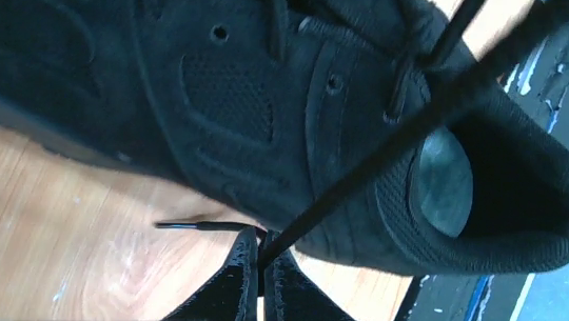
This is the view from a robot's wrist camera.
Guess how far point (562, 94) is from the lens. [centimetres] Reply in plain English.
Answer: That's 35.3 cm.
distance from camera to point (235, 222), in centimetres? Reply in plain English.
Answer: The depth is 21.3 cm.
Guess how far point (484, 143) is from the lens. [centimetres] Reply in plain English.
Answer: Somewhere near 18.2 cm.
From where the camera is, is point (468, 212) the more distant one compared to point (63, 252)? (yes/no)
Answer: yes
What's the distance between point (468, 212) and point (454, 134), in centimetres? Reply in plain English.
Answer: roughly 3.4 cm
